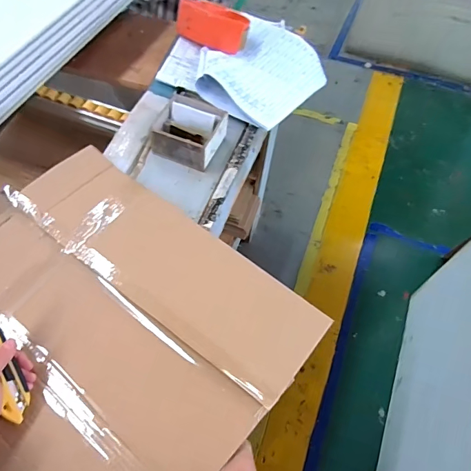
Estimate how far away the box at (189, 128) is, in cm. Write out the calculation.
Edges: (159, 117), (220, 146)
Physical size ~ 12.2 cm
Apparent size = sqrt((220 - 159)**2 + (146 - 117)**2) = 68 px
Focal length ~ 400 px
Depth = focal length * physical size / apparent size = 400 * 12.2 / 68 = 71.8 cm
